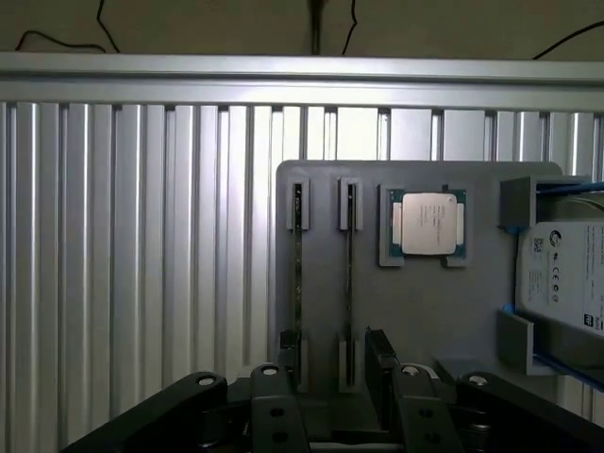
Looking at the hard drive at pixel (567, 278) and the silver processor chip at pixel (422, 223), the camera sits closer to the hard drive.
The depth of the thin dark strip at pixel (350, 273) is 26.4 cm.
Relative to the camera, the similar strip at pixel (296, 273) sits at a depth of 26.7 cm.
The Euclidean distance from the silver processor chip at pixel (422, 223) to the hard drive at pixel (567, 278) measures 8.8 cm.
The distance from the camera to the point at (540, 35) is 110.9 cm.
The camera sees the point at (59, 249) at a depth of 28.1 cm.
